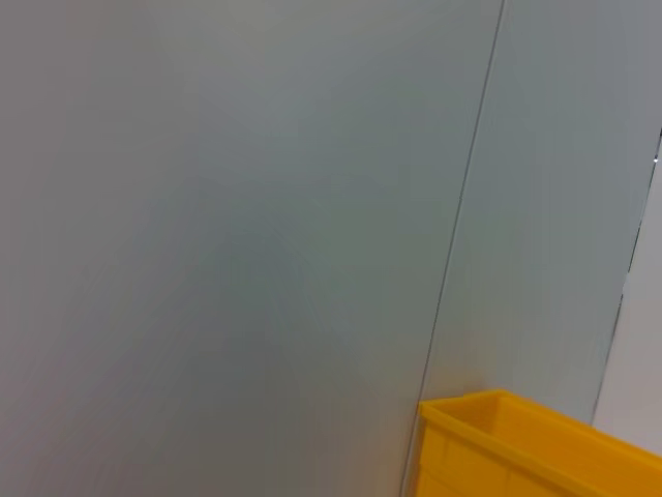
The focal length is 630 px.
closer: the spot at (469, 206) or the spot at (287, 481) - the spot at (287, 481)
deeper of the spot at (150, 421) and the spot at (25, 64) - the spot at (150, 421)
sensor-to-spot at (539, 436) distance - 61.8 centimeters
depth of the spot at (43, 68) - 32.4 centimeters
